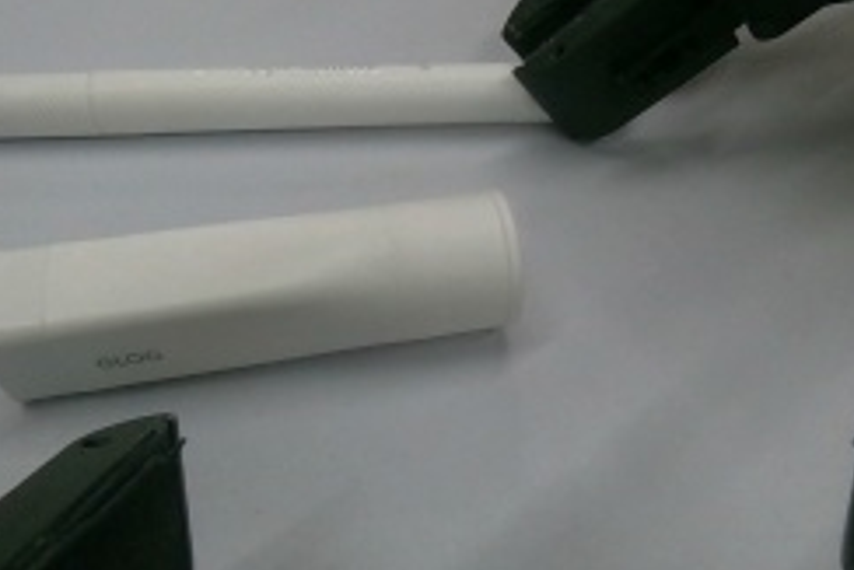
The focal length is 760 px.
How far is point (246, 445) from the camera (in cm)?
12.8
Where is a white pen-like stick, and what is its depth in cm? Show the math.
Pixel: (113, 103)
Edge pixels: (247, 71), (248, 127)
Apparent size = √((248 − 247)² + (127 − 71)²) = 56 px
Physical size ≈ 1.1 cm
Distance = focal length × physical size ÷ apparent size = 760 × 1.1 ÷ 56 = 14.9 cm
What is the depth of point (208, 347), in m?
0.124
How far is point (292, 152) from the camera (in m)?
0.165
